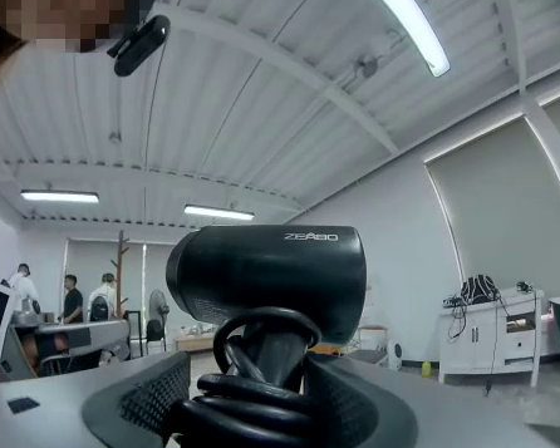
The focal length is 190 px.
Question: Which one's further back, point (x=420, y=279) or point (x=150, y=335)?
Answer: I think point (x=150, y=335).

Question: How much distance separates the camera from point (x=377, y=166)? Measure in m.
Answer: It's 3.06 meters away.

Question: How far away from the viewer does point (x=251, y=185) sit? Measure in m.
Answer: 3.52 meters, roughly.

